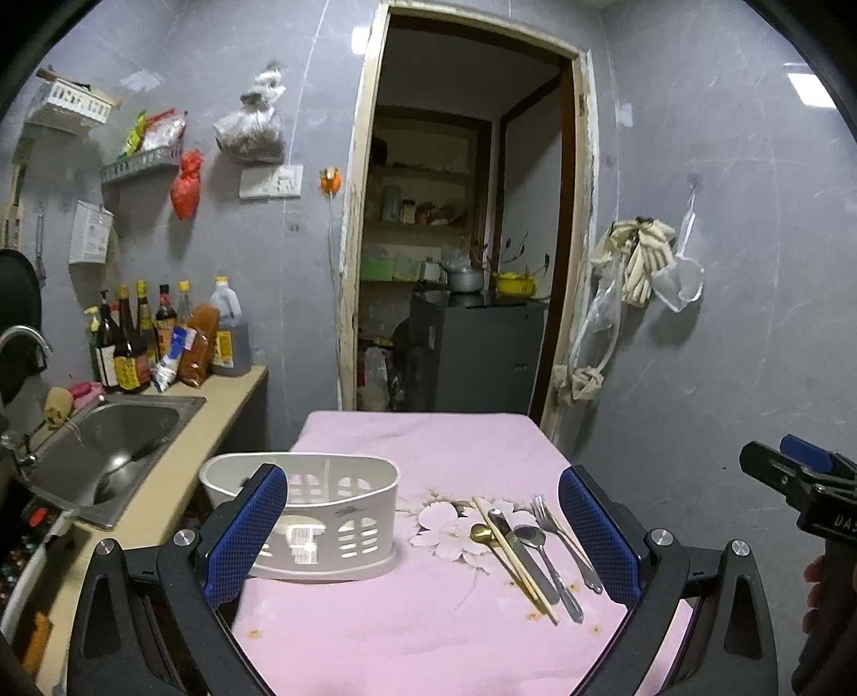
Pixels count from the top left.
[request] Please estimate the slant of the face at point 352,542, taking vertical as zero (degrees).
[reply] 1
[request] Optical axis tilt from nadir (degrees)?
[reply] 74
